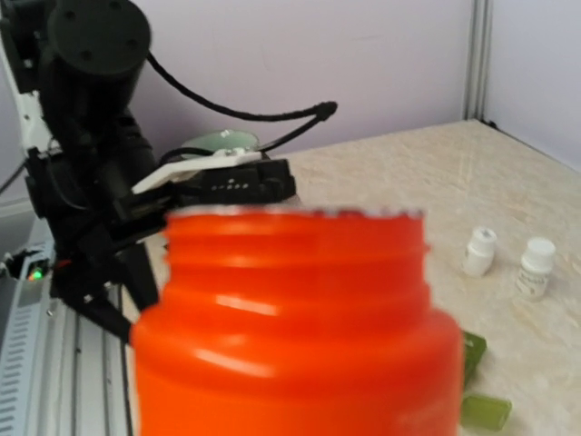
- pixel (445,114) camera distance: 948 millimetres
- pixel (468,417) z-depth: 313 millimetres
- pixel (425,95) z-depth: 907 millimetres
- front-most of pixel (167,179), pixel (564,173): Pixel (167,179)
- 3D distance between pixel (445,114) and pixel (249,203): 806 millimetres
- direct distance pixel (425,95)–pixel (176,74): 497 millimetres
